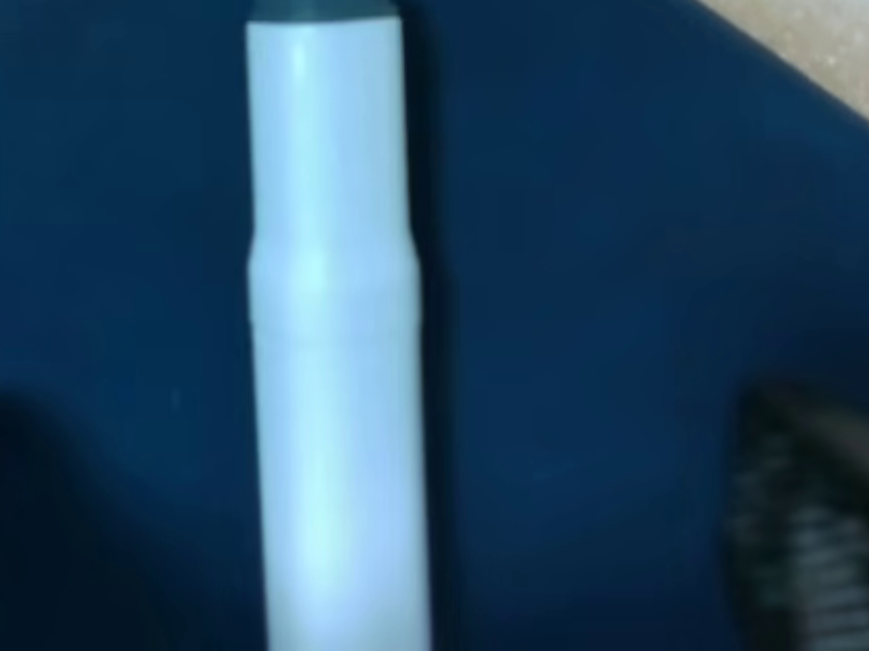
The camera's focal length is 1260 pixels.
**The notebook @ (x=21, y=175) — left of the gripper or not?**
yes

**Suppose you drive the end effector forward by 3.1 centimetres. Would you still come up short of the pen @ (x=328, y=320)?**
no

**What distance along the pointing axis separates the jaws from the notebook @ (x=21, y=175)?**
Still 3.9 centimetres.

